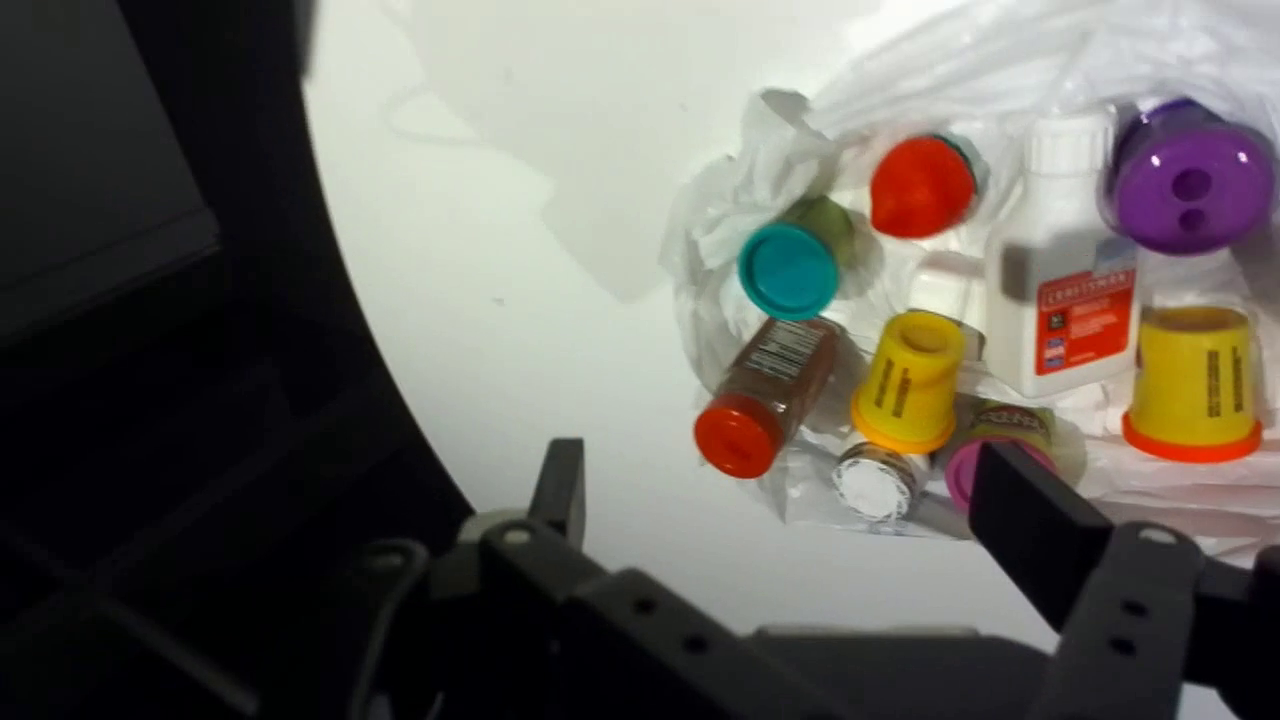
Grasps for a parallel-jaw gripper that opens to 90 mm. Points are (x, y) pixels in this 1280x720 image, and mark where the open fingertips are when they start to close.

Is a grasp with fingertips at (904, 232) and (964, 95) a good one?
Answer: No

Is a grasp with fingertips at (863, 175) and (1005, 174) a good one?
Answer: Yes

